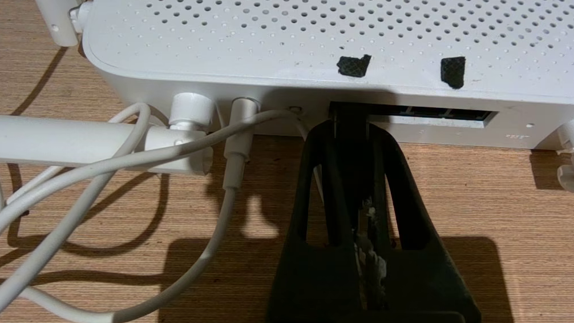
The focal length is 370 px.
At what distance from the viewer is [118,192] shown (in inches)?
5.28

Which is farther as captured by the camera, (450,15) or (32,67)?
(32,67)

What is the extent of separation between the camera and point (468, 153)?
13.5cm

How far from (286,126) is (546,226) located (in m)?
0.098

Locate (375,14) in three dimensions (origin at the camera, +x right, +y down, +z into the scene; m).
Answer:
(0.026, -0.044, 0.108)

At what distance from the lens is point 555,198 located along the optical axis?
0.127 meters

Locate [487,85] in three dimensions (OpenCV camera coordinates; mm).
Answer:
(56, -21, 99)

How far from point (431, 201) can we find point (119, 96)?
109 millimetres

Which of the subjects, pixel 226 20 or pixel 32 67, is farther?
pixel 32 67

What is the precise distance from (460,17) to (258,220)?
0.091 m

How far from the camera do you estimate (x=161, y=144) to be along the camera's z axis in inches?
4.09

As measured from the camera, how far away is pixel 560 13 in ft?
0.351

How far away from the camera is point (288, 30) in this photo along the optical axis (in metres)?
0.106

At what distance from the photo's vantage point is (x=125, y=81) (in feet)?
0.351

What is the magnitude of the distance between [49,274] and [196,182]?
53 mm

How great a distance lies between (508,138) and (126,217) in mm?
133

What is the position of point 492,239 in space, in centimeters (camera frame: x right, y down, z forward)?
(7.1, 2.7, 12.3)

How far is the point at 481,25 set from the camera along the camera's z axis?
0.347ft

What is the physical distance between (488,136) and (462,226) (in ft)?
0.106

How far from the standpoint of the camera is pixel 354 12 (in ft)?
0.355

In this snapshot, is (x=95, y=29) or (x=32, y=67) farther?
(x=32, y=67)
